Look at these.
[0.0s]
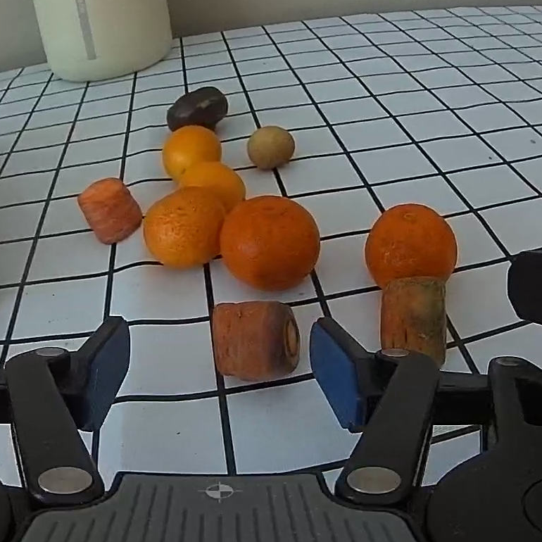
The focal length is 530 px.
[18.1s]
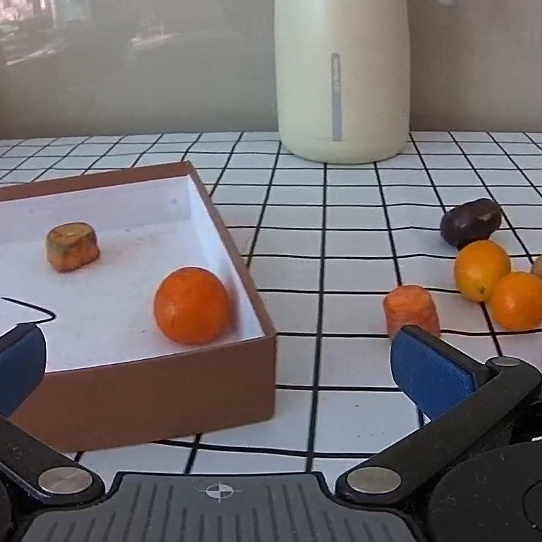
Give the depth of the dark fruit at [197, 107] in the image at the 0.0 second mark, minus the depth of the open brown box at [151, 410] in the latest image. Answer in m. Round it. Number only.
0.14
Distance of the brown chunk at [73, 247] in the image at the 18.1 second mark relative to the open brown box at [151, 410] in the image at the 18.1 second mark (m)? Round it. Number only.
0.15
